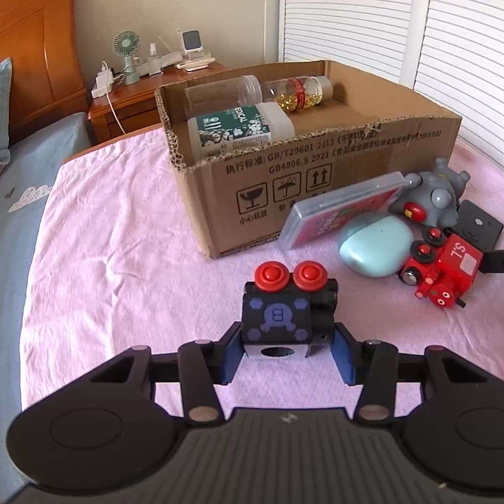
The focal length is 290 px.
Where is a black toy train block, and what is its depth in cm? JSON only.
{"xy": [288, 310], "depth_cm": 13.4}
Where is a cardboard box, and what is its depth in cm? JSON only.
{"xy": [374, 128], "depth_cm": 18.0}
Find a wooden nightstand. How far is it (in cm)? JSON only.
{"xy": [133, 102], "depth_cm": 66.3}
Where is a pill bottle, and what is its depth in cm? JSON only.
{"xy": [222, 131], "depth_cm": 20.8}
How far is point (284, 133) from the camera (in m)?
0.21
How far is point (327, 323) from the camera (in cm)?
13.5
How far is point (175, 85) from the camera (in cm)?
29.3
